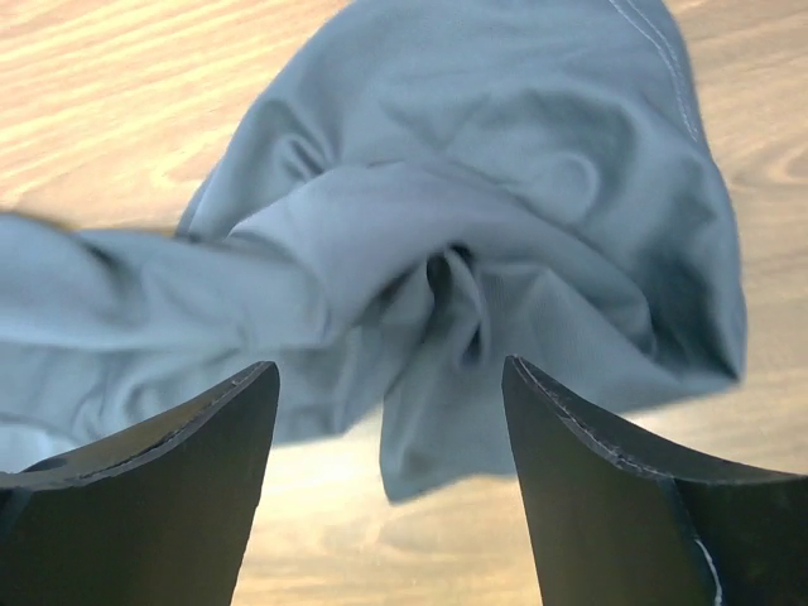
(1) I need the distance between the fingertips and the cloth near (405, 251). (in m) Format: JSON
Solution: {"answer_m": 0.045}
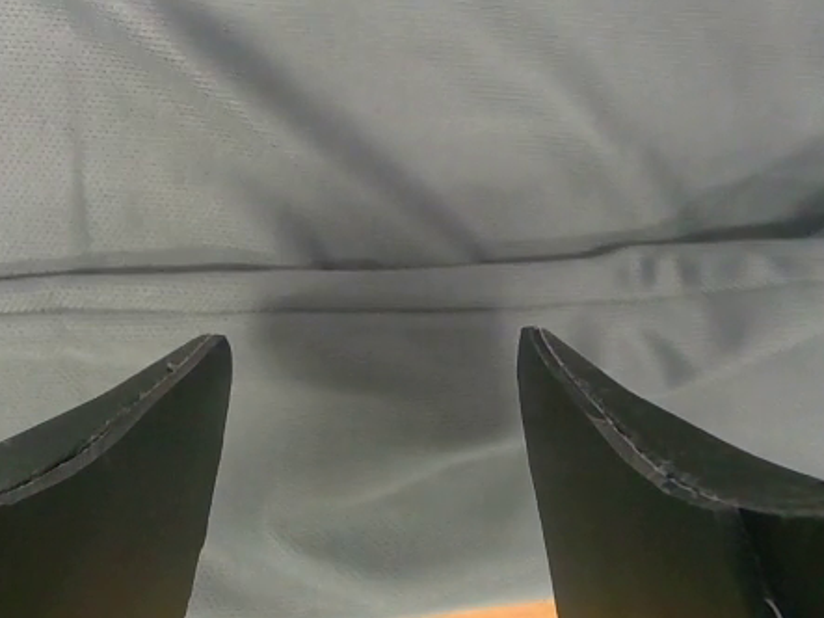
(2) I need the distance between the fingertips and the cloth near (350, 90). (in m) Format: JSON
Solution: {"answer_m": 0.061}
